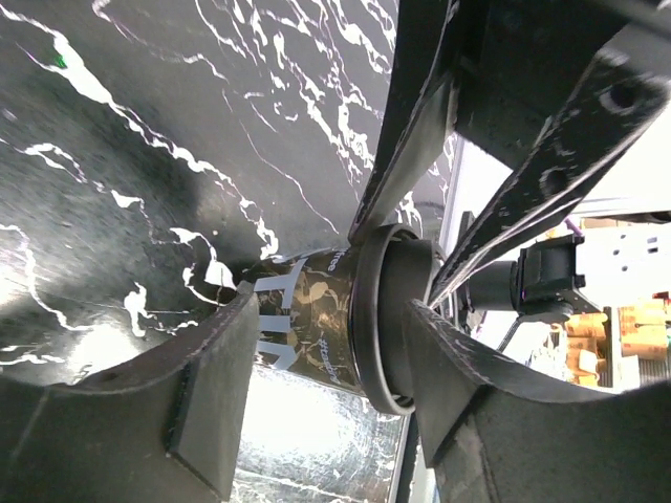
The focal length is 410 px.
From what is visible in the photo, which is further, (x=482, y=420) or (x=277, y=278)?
(x=277, y=278)

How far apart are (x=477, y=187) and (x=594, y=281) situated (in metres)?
0.25

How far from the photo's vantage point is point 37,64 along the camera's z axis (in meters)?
0.16

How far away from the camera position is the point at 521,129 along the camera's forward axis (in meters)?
0.17

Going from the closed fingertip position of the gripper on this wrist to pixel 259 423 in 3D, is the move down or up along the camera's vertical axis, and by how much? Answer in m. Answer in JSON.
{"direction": "down", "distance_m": 0.081}

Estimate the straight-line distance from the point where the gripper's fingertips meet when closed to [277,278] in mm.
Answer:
54

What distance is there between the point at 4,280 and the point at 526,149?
21.1 cm

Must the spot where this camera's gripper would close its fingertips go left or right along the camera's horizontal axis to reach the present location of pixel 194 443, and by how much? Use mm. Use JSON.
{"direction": "left", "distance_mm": 26}

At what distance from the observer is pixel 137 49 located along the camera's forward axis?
190mm

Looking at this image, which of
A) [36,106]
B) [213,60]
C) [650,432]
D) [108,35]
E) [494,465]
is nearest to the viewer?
[650,432]

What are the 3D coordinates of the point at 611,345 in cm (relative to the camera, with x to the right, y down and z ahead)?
(224.9, 73.7, 331.1)

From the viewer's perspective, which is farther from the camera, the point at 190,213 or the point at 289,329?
the point at 190,213

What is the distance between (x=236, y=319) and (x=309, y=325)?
0.204ft

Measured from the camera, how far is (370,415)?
342 mm

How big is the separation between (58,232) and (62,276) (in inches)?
0.69

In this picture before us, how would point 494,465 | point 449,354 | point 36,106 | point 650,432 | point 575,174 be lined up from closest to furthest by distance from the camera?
point 650,432
point 494,465
point 449,354
point 575,174
point 36,106

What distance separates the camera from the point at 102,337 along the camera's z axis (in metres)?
0.17

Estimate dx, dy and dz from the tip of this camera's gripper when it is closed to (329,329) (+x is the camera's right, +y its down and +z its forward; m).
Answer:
(-0.001, 0.011, 0.018)

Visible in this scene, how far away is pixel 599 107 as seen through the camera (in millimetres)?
111

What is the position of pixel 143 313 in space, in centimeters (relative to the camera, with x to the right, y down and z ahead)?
(-8.9, 2.7, 18.7)

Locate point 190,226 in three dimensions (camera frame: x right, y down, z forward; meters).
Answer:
(-0.075, -0.015, 0.210)

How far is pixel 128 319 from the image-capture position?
18.1cm

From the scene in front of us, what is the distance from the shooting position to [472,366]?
8.5 cm

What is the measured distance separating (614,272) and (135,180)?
1.364 feet

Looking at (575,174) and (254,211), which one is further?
(254,211)

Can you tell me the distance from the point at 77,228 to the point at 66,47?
2.93 inches

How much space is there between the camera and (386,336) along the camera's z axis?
16.0 centimetres
